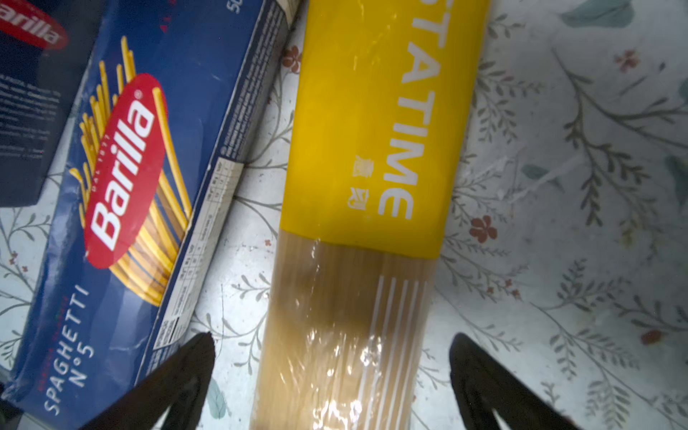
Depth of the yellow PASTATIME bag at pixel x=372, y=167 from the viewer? The camera is 104 millimetres from the yellow PASTATIME bag at pixel x=372, y=167.
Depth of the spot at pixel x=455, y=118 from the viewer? The camera is 107 millimetres from the spot at pixel x=455, y=118.
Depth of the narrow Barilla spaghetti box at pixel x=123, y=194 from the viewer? The camera is 105 millimetres from the narrow Barilla spaghetti box at pixel x=123, y=194.
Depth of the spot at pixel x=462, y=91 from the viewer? The camera is 107 millimetres from the spot at pixel x=462, y=91.
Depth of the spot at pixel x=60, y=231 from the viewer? The camera is 116 millimetres from the spot at pixel x=60, y=231.
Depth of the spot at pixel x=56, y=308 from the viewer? The camera is 117 millimetres from the spot at pixel x=56, y=308.
